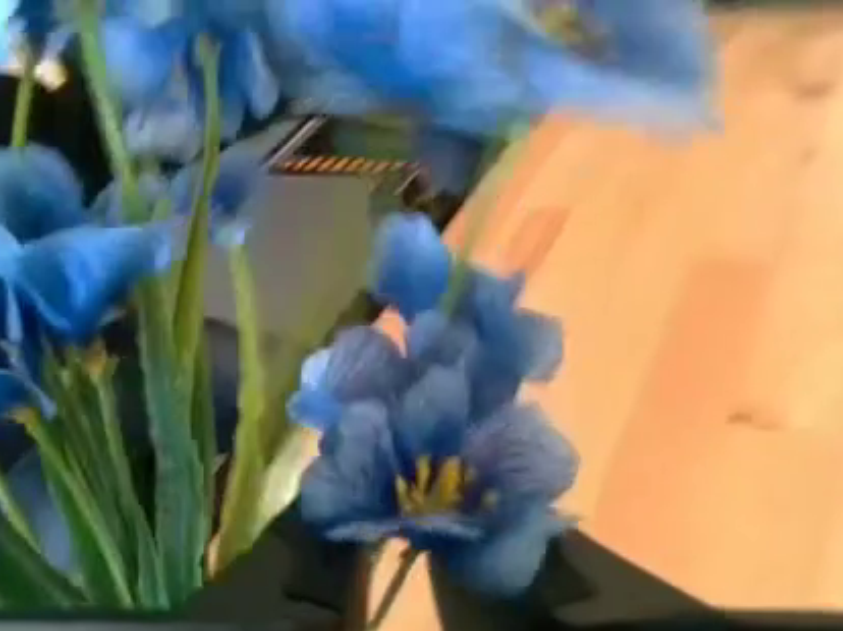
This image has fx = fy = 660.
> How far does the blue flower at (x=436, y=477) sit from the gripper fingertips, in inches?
1.3 inches
